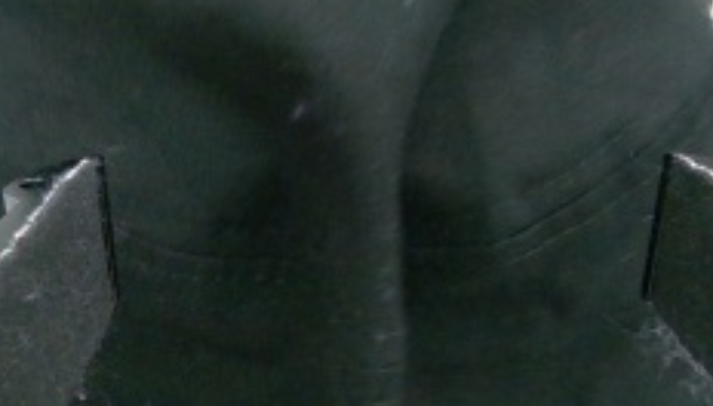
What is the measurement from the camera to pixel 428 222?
0.123 meters

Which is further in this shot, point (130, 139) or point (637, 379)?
point (637, 379)

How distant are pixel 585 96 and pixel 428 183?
0.033 metres

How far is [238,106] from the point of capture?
0.354ft

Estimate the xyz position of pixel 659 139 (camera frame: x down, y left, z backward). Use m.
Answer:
(-0.011, -0.050, -0.113)

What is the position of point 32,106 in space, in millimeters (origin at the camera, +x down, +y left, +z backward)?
(-16, 53, -106)

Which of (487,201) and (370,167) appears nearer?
(370,167)

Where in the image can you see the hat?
(336, 87)

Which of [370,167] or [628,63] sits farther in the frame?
[628,63]

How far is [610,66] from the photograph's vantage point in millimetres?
123

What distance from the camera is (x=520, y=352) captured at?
0.137 meters

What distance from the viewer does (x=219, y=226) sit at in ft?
0.333

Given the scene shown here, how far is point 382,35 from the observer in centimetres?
8.6

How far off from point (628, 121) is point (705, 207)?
0.032m

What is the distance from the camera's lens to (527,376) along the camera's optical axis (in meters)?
0.140

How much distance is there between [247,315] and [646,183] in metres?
0.067

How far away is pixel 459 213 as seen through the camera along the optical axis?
0.398ft

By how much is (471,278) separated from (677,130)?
4.3 cm
